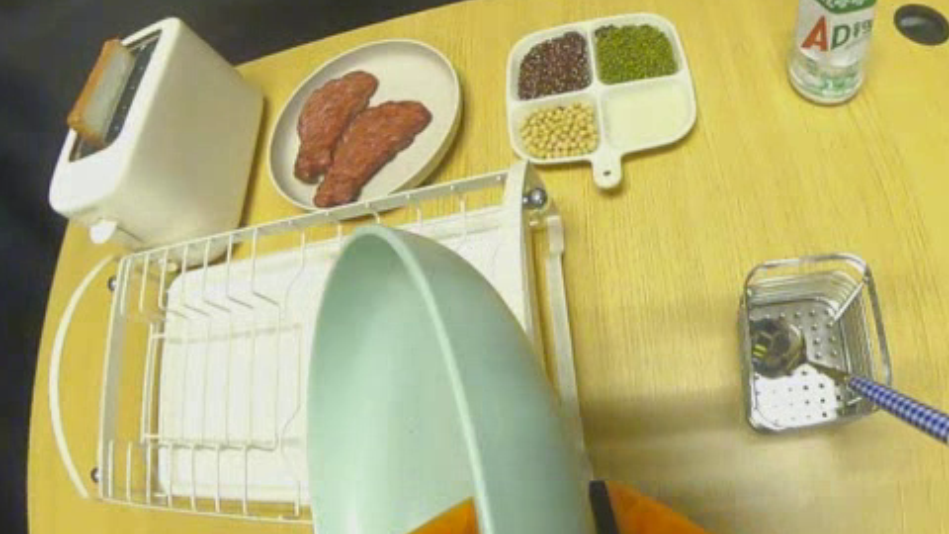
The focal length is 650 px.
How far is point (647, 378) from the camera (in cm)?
42.9
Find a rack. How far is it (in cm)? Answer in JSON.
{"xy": [230, 370], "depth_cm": 49.7}
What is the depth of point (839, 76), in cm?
45.5
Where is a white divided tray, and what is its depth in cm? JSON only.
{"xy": [603, 89], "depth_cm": 53.1}
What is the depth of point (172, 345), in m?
0.522
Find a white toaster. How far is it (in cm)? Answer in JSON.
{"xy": [163, 133], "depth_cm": 47.8}
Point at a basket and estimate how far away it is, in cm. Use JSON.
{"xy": [811, 343], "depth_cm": 39.8}
